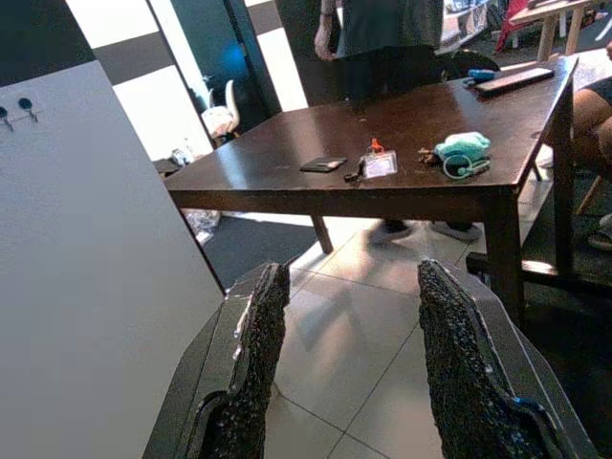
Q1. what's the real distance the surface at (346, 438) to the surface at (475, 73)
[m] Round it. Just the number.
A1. 1.00

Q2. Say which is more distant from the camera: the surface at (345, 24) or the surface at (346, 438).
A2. surface at (345, 24)

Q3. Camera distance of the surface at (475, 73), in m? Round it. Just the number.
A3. 1.05

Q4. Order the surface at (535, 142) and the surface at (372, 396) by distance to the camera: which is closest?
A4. surface at (535, 142)

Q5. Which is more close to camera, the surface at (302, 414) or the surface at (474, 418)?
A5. surface at (474, 418)

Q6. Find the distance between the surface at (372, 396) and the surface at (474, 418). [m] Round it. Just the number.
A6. 1.03

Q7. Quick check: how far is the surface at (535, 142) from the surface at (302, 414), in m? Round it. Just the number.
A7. 0.85

